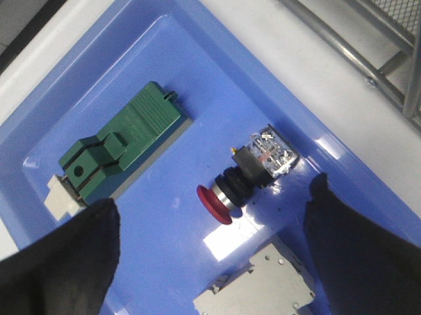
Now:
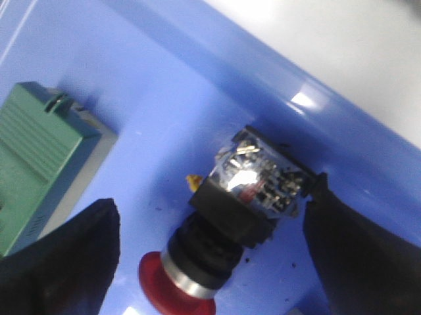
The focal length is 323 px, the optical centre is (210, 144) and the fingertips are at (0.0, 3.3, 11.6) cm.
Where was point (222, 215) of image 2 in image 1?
[248, 166]
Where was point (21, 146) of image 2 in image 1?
[147, 114]
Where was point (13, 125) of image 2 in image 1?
[143, 102]
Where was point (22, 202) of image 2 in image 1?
[141, 143]
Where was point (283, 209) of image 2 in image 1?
[279, 168]
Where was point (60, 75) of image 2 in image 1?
[168, 80]
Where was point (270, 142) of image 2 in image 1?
[279, 135]
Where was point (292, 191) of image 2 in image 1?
[285, 160]
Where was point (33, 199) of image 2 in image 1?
[147, 143]
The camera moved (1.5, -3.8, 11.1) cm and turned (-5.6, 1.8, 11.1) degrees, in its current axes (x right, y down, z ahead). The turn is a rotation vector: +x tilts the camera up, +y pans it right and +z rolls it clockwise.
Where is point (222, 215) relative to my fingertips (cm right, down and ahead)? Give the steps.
Same point in image 1: (248, 166)
Lens distortion: small
Without the rotation = (248, 166) rotated by (5.6, -1.8, -11.1) degrees = (238, 128)
Disparity in y = 128 − 215 = -87 px
Pixels from centre = 128 − 144 = -16 px
Depth = (focal length × move down − pixels from centre × move ahead) ÷ disparity = (323 × (-3.8) − (-16) × 11.1) ÷ (-87) = (-1227.4 − (-177.6)) ÷ (-87) = -1049.8 ÷ (-87) = 12.1 cm
Right of the camera = (x − centre x) × depth ÷ focal length = (222 − 210) × 12.1 ÷ 323 = 0.4 cm
Down from the camera = (y − centre y) × depth ÷ focal length = (215 − 144) × 12.1 ÷ 323 = 2.7 cm
Offset = (right, down, depth) − fingertips = (0.4, 2.7, 12.1) − (0.0, 3.3, 11.6) = (0.4, -0.6, 0.5) cm
Between the fingers? maybe
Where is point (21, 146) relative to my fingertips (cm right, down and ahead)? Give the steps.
Same point in image 1: (147, 114)
Lens distortion: small
Without the rotation = (147, 114) rotated by (5.6, -1.8, -11.1) degrees = (128, 96)
Disparity in x = 128 − 21 = 107 px
Pixels from centre = 128 − 210 = -82 px
Depth = (focal length × move right − pixels from centre × move ahead) ÷ disparity = (323 × 1.5 − (-82) × 11.1) ÷ 107 = (484.5 − (-910.2)) ÷ 107 = 1394.7 ÷ 107 = 13.0 cm
Right of the camera = (x − centre x) × depth ÷ focal length = (21 − 210) × 13.0 ÷ 323 = -7.6 cm
Down from the camera = (y − centre y) × depth ÷ focal length = (146 − 144) × 13.0 ÷ 323 = 0.1 cm
Offset = (right, down, depth) − fingertips = (-7.6, 0.1, 13.0) − (0.0, 3.3, 11.6) = (-7.6, -3.2, 1.4) cm
Between the fingers? no
